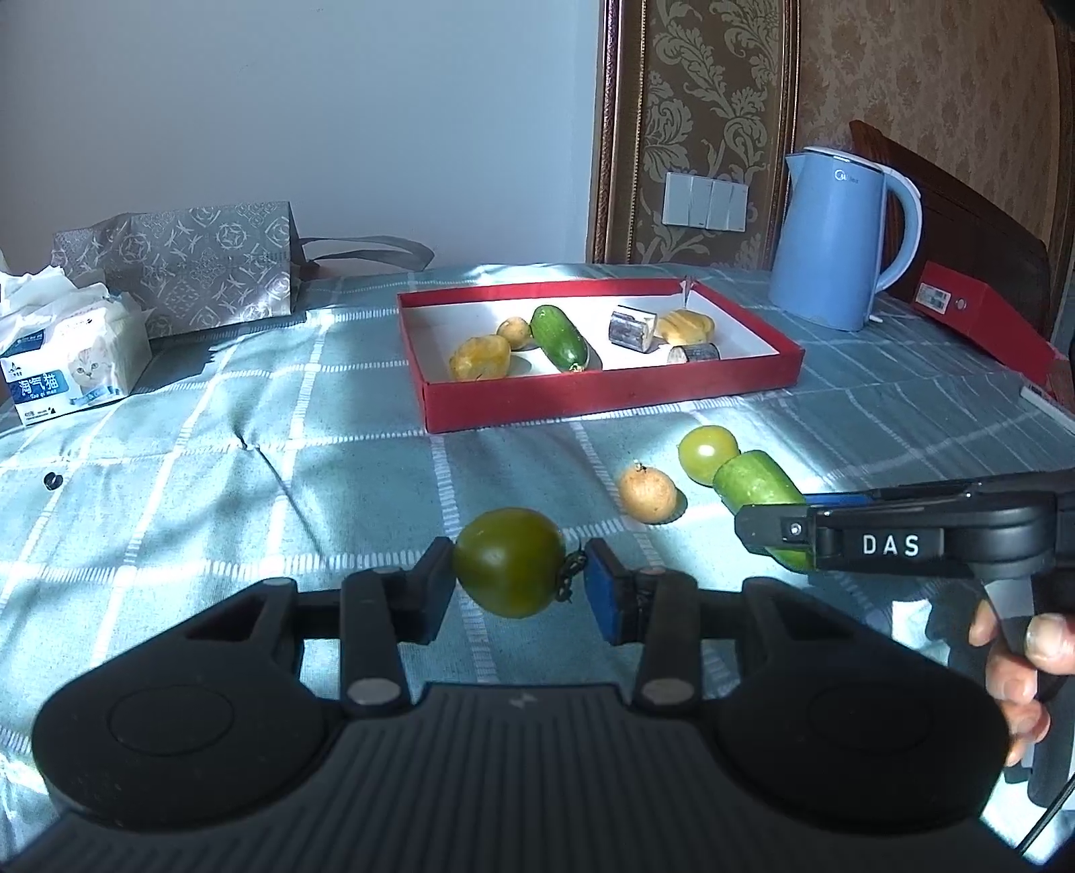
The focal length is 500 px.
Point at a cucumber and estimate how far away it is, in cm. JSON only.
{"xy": [560, 338], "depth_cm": 37.0}
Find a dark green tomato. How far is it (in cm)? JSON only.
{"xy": [509, 561], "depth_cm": 13.2}
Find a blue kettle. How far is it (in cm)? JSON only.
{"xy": [837, 242], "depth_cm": 50.8}
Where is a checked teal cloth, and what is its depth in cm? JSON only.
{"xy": [269, 471], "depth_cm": 26.3}
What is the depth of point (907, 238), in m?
0.489
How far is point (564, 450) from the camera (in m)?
0.297
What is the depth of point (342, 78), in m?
0.579
